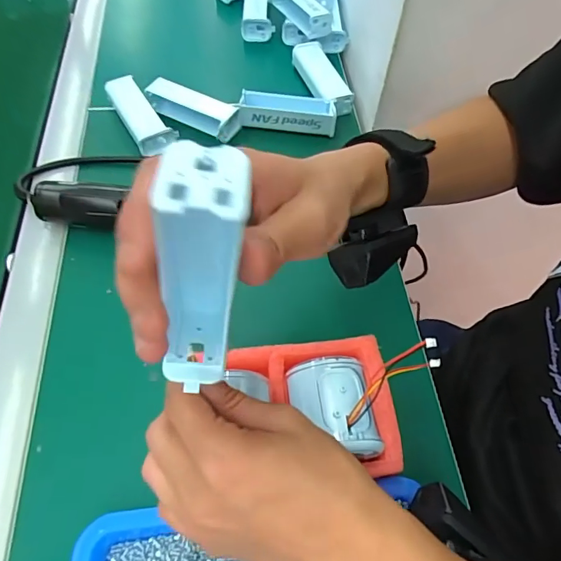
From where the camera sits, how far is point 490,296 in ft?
2.540

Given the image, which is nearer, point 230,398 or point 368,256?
point 230,398

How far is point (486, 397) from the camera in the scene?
0.377 meters

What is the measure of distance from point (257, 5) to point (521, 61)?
372 millimetres

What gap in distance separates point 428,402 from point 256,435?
181mm

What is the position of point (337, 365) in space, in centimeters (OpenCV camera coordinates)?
(3.6, 5.3, 28.1)

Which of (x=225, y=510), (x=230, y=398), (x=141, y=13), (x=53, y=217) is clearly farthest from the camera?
(x=141, y=13)

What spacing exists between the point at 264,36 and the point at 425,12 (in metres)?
0.251

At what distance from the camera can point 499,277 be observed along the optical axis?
30.07 inches

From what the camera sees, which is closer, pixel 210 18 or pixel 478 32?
pixel 478 32

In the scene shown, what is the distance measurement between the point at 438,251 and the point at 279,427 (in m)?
0.617

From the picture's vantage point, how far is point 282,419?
21.0 centimetres

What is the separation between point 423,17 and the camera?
15.97 inches

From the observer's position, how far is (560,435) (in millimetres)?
292

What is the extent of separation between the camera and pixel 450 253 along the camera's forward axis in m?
0.751

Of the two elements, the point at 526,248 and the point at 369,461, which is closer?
the point at 369,461

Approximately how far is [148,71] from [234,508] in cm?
81.7

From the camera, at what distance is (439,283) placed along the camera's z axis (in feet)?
2.538

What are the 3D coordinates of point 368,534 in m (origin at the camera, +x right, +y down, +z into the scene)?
(0.037, 0.107, 0.189)

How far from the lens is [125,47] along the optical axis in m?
0.772

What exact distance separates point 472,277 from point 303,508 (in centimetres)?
66.9

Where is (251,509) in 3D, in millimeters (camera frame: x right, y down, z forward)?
(-12, 94, 184)

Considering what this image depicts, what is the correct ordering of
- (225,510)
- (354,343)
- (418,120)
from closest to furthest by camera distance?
(225,510)
(354,343)
(418,120)
